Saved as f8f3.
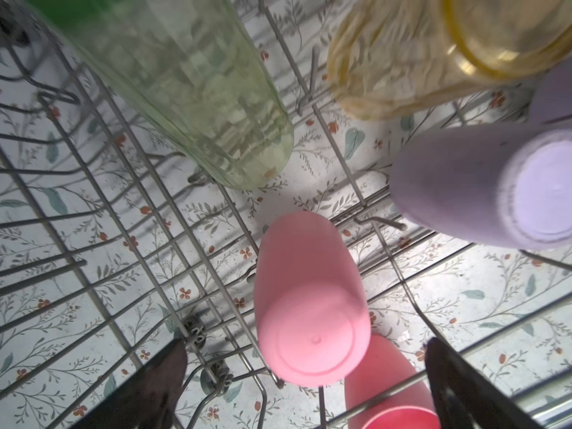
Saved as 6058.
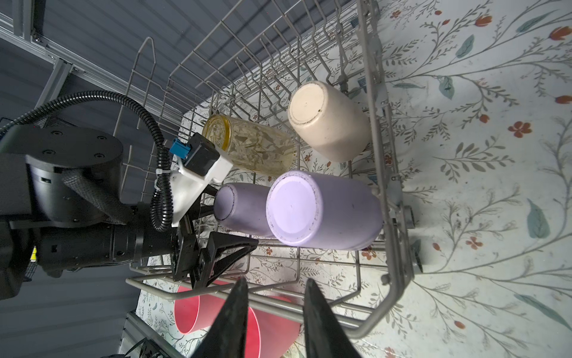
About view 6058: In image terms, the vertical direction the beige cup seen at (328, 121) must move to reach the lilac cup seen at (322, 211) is down.
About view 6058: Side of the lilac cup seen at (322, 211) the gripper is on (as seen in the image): left
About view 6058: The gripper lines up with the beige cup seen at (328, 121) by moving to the right.
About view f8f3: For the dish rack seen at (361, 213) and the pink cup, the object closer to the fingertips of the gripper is the pink cup.
